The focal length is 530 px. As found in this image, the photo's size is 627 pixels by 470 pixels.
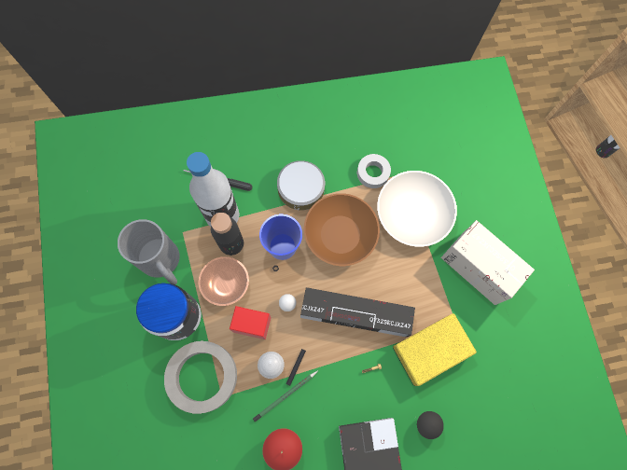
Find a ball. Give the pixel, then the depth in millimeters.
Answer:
(287,302), 880 millimeters

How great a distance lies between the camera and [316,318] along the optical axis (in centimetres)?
87.0

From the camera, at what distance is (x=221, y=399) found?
841mm

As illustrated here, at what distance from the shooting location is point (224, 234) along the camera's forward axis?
0.830 metres

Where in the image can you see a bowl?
[341, 229]

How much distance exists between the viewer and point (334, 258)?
91.7 cm

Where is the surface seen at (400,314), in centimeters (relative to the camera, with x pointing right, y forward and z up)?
(14.4, 86.8, -13.2)

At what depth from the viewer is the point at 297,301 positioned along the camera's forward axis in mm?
910

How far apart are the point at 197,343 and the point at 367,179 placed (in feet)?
1.337

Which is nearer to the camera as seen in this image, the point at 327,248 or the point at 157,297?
the point at 157,297

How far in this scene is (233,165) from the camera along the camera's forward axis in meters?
0.978

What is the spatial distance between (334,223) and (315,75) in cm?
42.6

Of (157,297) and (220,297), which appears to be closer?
(157,297)

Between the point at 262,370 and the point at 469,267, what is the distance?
379 millimetres

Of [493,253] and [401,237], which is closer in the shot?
[493,253]

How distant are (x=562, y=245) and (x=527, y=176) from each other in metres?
0.144

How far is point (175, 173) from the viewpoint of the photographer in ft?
3.185

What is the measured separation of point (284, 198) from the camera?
36.55 inches

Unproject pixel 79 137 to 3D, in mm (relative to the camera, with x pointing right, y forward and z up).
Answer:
(-427, 986, 178)
